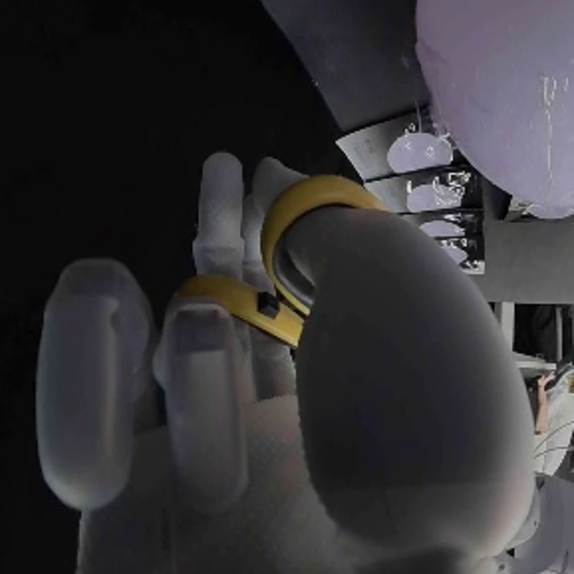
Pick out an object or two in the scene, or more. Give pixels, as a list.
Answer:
- yellow handles (281, 217)
- pale purple balloon (551, 34)

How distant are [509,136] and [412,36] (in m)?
0.16

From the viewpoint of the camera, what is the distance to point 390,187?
1.199ft

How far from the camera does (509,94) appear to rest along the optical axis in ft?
0.27

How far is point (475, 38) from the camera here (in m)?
0.08

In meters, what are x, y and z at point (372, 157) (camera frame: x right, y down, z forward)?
(0.114, -0.139, 0.330)

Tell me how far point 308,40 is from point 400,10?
96mm

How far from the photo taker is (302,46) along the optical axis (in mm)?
236

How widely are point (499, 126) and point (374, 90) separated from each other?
0.19 meters

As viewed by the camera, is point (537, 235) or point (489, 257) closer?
point (537, 235)

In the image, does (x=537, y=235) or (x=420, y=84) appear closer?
(x=420, y=84)

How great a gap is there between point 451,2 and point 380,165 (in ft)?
0.85

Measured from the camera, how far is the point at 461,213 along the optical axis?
360 mm

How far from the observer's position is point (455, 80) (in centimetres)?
10.2

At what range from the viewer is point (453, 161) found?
0.943 ft

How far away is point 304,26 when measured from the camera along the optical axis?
0.22 metres

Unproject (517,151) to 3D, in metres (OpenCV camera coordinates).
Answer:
(0.115, -0.053, 0.096)

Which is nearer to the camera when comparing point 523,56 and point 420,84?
point 523,56
